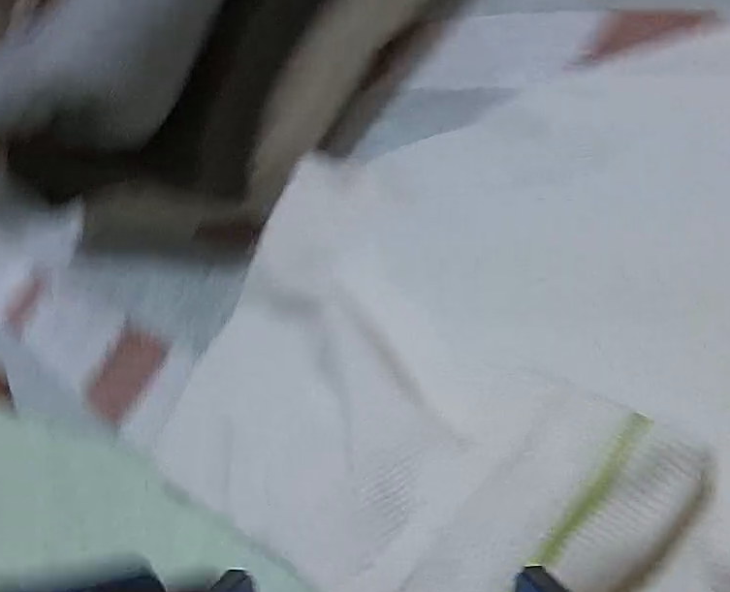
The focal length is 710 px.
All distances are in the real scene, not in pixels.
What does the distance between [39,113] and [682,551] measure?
1.258 feet

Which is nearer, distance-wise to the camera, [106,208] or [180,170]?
[180,170]

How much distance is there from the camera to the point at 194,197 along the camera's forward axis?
373 mm

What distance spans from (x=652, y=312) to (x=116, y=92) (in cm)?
26.7

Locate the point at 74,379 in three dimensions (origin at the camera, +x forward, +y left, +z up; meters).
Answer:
(0.445, 0.190, -0.050)

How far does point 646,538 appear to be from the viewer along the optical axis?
0.588 ft

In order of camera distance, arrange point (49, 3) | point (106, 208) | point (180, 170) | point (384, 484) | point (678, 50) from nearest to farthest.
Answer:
point (384, 484) → point (678, 50) → point (180, 170) → point (106, 208) → point (49, 3)

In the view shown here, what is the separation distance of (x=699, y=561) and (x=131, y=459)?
0.27m

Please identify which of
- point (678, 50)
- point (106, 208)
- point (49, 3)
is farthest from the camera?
point (49, 3)

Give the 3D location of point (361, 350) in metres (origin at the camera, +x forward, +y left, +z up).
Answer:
(0.302, 0.002, -0.023)

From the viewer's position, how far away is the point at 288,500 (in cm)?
27.2

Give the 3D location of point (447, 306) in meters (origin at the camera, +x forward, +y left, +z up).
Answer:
(0.292, -0.033, -0.004)

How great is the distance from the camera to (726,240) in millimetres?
231

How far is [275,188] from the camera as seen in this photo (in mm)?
395

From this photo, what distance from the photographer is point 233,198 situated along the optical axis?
37.4cm

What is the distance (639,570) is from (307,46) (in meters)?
0.32

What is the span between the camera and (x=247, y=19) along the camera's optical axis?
369mm

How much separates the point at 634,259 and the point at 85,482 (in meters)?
0.29

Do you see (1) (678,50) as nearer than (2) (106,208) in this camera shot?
Yes

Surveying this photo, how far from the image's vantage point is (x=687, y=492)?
0.604 ft

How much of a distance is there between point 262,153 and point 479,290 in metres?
0.15

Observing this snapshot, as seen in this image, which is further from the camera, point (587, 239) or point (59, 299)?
point (59, 299)

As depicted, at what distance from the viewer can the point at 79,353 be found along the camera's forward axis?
18.26 inches
